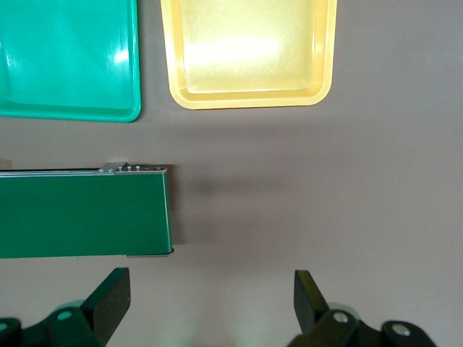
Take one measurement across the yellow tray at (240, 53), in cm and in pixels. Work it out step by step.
Physical span ≈ 26.4 cm
Edges: (166, 54), (333, 54)
Apparent span = 333 - 166 = 167 px
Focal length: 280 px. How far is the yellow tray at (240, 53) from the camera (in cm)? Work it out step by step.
Depth = focal length · physical span / apparent span = 280 · 26.4 / 167 = 44.3 cm
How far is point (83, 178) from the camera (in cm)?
44.8
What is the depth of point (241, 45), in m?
0.459
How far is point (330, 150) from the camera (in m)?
0.519
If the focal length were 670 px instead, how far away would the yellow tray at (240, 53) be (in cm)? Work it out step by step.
Depth = focal length · physical span / apparent span = 670 · 26.4 / 167 = 105.9 cm
